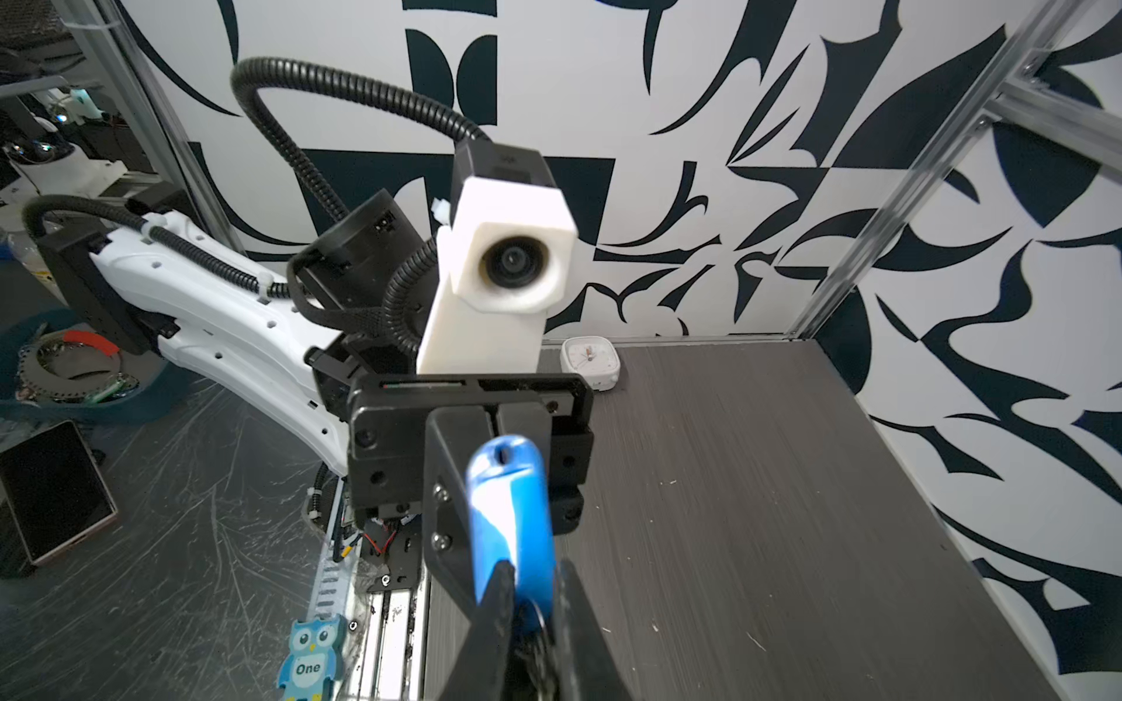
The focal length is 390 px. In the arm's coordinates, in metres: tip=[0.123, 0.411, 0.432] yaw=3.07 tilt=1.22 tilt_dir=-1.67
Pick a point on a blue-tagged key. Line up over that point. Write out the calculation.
Blue-tagged key: pixel (508, 495)
Going straight down, the gripper lands at: (531, 579)
Error right in the picture ≈ -0.006 m
Error up in the picture ≈ 0.016 m
Picture right, in the arm's axes = (cos(yaw), sin(yaw)) = (cos(3.07), sin(3.07)) = (-0.997, 0.072)
Picture up, in the arm's axes = (-sin(yaw), cos(yaw)) = (-0.072, -0.997)
Move = error right × picture right + error up × picture up = -0.006 × (-0.997, 0.072) + 0.016 × (-0.072, -0.997) = (0.005, -0.016) m
Goal = tip + move = (0.123, 0.411) + (0.005, -0.016) = (0.128, 0.395) m
Distance to move = √(0.005² + (-0.016)²) = 0.017 m
Lined up before the move (within 0.02 m)? 0.017 < 0.02, so yes
